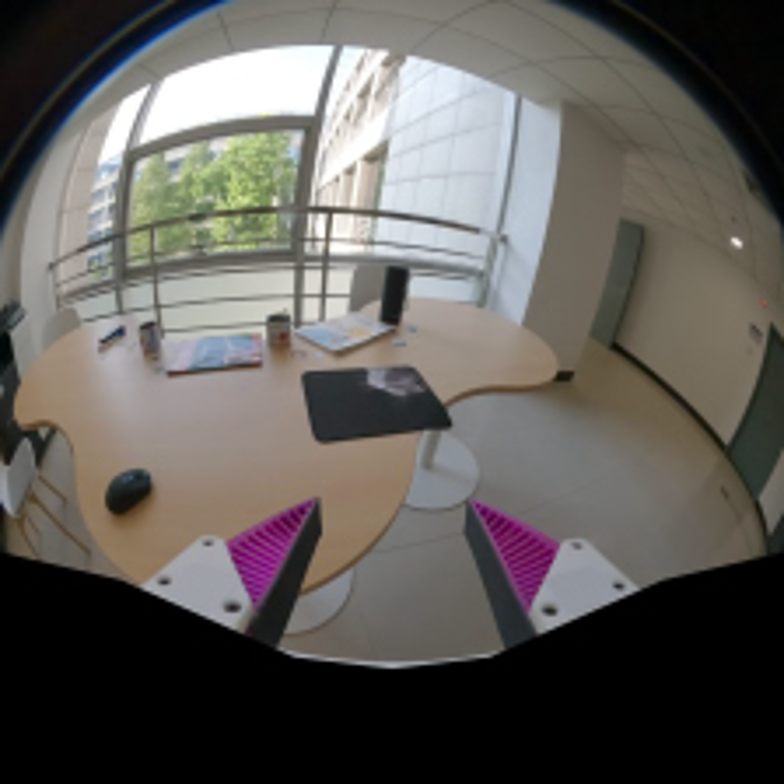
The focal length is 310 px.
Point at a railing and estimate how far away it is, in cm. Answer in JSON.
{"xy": [246, 229], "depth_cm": 168.9}
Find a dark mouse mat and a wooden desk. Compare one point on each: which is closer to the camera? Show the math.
Dark mouse mat: at (372, 400), depth ≈ 67.7 cm
Wooden desk: at (211, 439), depth ≈ 50.2 cm
Comparison: 50.2 < 67.7
Closer: wooden desk
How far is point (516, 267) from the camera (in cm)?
211.7
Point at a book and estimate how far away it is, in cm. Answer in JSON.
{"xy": [211, 351], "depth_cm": 75.3}
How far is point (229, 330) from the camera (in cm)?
202.6
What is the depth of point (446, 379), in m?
0.805
